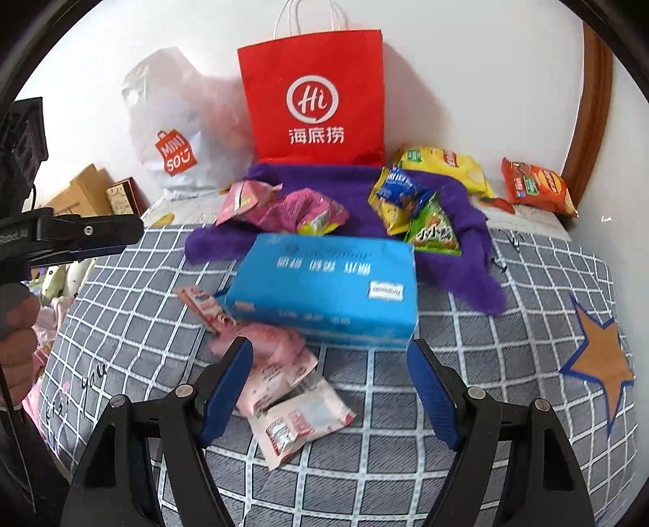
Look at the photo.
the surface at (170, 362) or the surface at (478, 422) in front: the surface at (478, 422)
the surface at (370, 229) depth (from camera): 32.1 cm
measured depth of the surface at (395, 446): 15.3 cm
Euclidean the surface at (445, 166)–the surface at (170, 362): 49.6 cm
